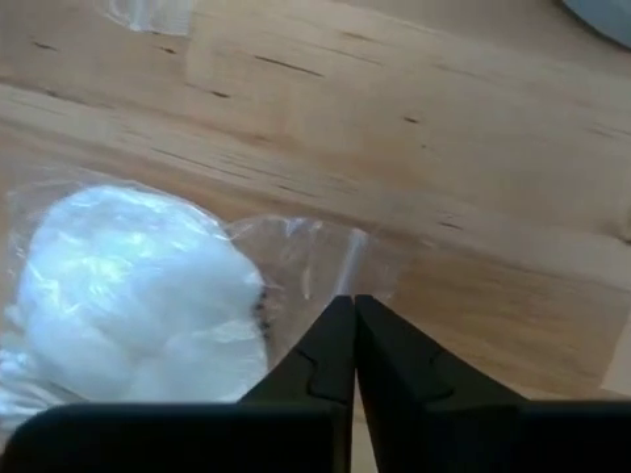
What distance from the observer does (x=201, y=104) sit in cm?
12.5

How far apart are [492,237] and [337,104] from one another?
5.9 cm

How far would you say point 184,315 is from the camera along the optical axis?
0.389 feet

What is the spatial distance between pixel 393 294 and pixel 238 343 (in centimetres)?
4.8

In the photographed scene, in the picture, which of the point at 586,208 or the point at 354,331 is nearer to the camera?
the point at 354,331

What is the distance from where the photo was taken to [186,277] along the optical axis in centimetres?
11.8

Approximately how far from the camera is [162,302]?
11.8cm

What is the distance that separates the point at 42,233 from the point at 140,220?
3.0 cm

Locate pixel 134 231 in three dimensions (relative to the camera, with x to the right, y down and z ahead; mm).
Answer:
(-51, -1, 120)

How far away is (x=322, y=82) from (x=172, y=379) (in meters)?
0.094

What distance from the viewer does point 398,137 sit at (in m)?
0.122

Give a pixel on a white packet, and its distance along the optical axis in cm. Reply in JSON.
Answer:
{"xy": [133, 296], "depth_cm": 11.8}

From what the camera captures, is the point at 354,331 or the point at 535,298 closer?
the point at 354,331

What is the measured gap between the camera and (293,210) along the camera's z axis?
0.127 meters

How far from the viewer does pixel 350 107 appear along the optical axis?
122 mm

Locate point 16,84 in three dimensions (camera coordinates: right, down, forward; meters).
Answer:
(-0.091, -0.046, 0.128)

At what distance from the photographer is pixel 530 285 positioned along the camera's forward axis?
0.125 m
